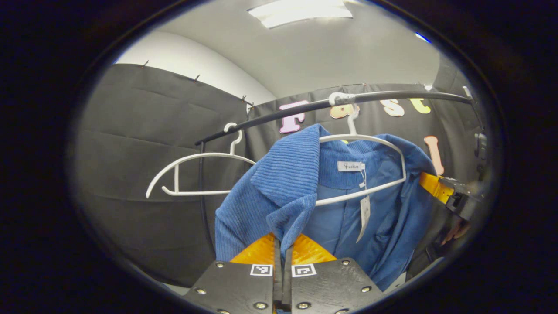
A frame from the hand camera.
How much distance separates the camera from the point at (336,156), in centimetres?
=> About 20.0 cm.
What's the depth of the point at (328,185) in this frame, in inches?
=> About 7.7 in.
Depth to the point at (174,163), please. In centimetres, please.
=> About 20.6 cm.
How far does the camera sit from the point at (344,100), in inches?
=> About 8.3 in.
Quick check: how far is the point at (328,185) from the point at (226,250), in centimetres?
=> About 17.0 cm.
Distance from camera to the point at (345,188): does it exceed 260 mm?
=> No.
